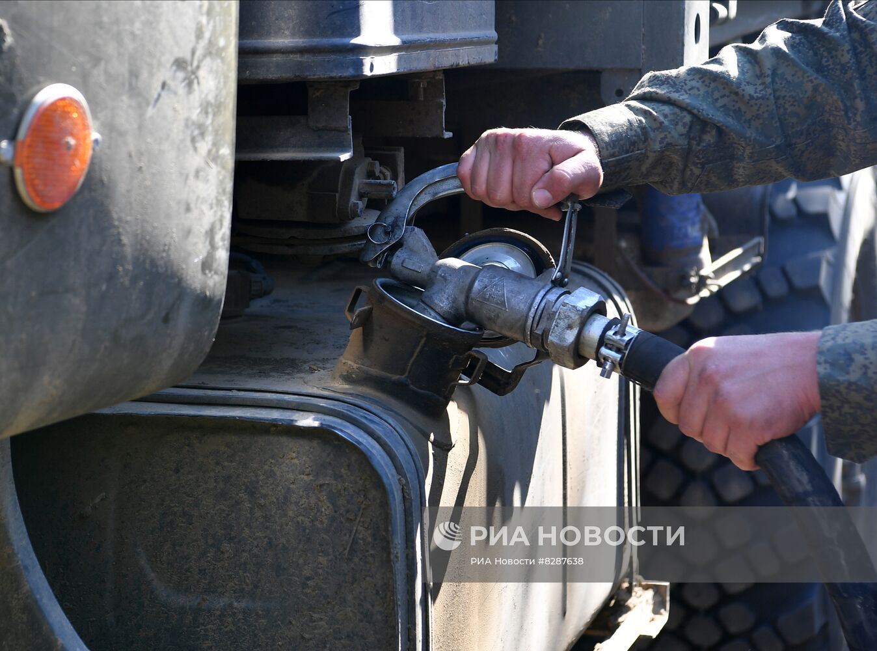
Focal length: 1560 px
- camera to the surface at column 713, row 423 distance pls
A rough figure will do.
- About 1.1 m from the camera.
- Of the two, the camouflage jacket cuff at column 615, row 143 and the round reflector lens, which one is farther back?
- The camouflage jacket cuff is more distant.
- I'd like the distance from the camera to the metal coupling nut. A rough figure will do.
- Depth: 1.2 m.
- distance from camera to the surface at column 131, row 421? A rough figure will do.
- Looks like 1.2 m.
- Checking: how far is the surface at column 704, row 101 from my camera right now? A rough figure will do.
- Somewhere near 1.5 m.
- Let me know the depth of the surface at column 181, row 409. A rough figure will do.
- About 1.2 m from the camera.
